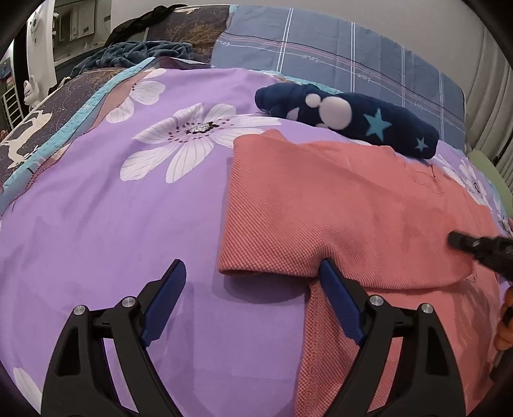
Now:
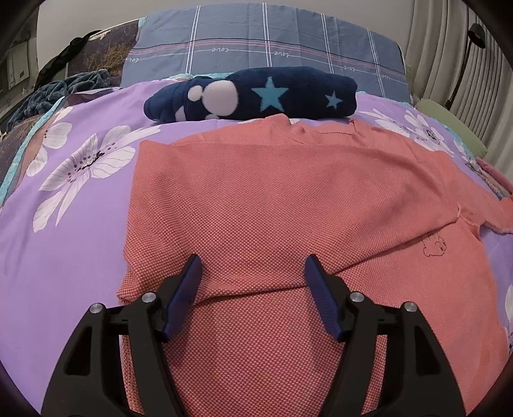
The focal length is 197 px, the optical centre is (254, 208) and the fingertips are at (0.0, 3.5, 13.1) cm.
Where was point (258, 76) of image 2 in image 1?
[367, 104]
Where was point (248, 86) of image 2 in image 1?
[361, 110]
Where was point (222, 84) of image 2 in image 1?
[339, 101]
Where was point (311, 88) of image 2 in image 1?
[408, 129]
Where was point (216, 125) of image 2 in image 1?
[337, 138]
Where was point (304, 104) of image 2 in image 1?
[400, 140]
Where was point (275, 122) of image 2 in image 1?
[387, 153]
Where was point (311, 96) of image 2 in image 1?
[407, 136]
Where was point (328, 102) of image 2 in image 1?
[417, 145]
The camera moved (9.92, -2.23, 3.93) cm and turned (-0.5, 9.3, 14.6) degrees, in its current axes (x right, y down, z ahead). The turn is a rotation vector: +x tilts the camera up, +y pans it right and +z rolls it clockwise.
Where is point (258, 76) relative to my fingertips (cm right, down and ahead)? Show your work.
Same point in image 1: (367, 104)
Lens distortion: too large to triangulate
Estimated depth ≈ 25.4 cm
Right of the camera ≈ 0.6 cm
Down from the camera ≈ -20.4 cm
From the fingertips = (right, down, depth) - fingertips = (0.6, -20.4, 25.4) - (0.0, 3.5, 13.1) = (0.6, -23.9, 12.3) cm
Would closing now pinch that exact spot? no
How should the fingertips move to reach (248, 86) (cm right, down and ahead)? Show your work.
Same point in image 1: (361, 110)
Lens distortion: too large to triangulate
Estimated depth ≈ 25.5 cm
Right of the camera ≈ -0.8 cm
Down from the camera ≈ -18.4 cm
From the fingertips = (right, down, depth) - fingertips = (-0.8, -18.4, 25.5) - (0.0, 3.5, 13.1) = (-0.8, -21.9, 12.4) cm
Would closing now pinch that exact spot? no
